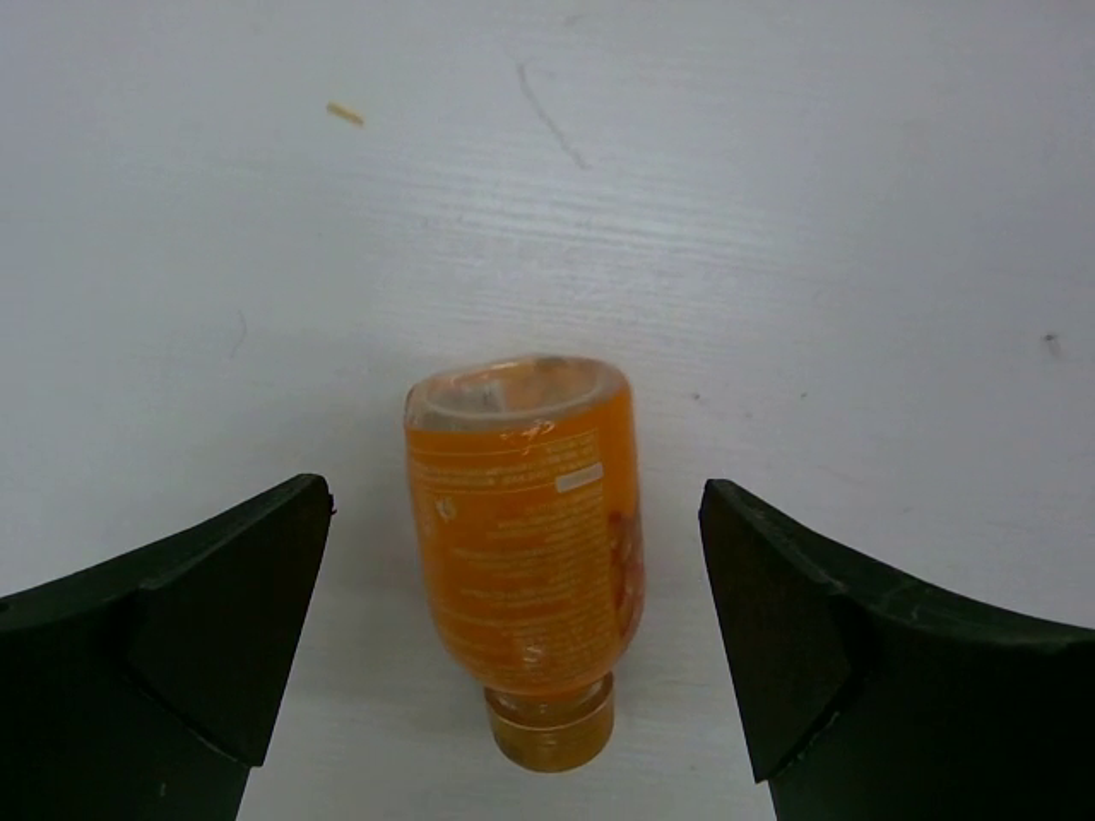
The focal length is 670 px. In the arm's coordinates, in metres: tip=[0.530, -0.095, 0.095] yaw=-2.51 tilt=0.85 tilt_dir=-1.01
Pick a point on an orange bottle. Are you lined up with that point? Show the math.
Orange bottle: at (527, 548)
Where the gripper would land, going straight down: (509, 489)
Gap right in the image ≈ 0.004 m
Gap up in the image ≈ -0.015 m
Image right, in the arm's axes = (cos(yaw), sin(yaw)) = (cos(-2.51), sin(-2.51)) = (-0.807, -0.590)
Image up, in the arm's axes = (-sin(yaw), cos(yaw)) = (0.590, -0.807)
Move = gap right × image right + gap up × image up = 0.004 × (-0.807, -0.590) + (-0.015) × (0.590, -0.807) = (-0.012, 0.010) m
Goal = tip + move = (0.530, -0.095) + (-0.012, 0.010) = (0.518, -0.085) m
Length of the move = √((-0.012)² + 0.010²) = 0.016 m
Lined up (within 0.02 m)? 0.016 < 0.02, so yes
